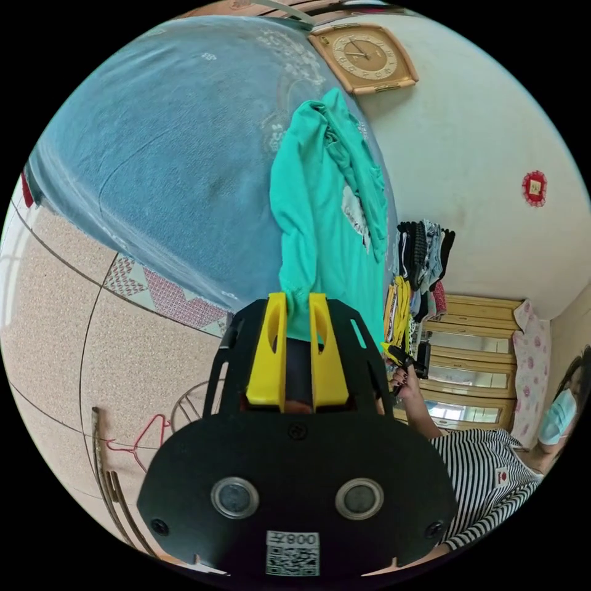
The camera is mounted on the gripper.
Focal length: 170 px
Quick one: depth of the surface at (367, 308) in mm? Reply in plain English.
595 mm or so.
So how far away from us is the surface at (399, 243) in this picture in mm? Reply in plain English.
Its depth is about 1185 mm.
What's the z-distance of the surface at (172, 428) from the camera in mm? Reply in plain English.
Approximately 615 mm.
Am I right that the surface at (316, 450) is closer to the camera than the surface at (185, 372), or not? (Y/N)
Y
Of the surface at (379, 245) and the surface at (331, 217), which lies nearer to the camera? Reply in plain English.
The closer one is the surface at (331, 217).
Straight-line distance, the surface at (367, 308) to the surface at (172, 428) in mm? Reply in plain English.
The distance is about 1137 mm.
